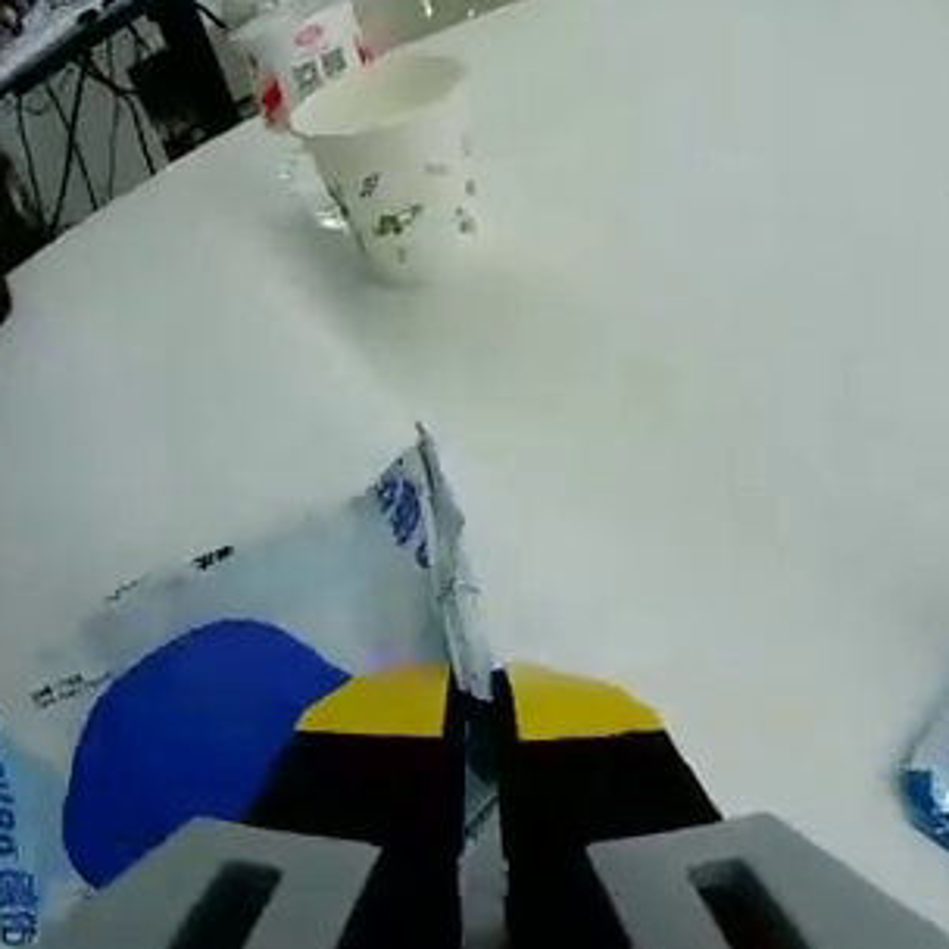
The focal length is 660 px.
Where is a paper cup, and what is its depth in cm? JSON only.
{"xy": [394, 163], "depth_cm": 22.7}
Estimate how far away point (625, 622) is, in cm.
16.1
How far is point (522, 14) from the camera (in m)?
0.51
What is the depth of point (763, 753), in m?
0.13
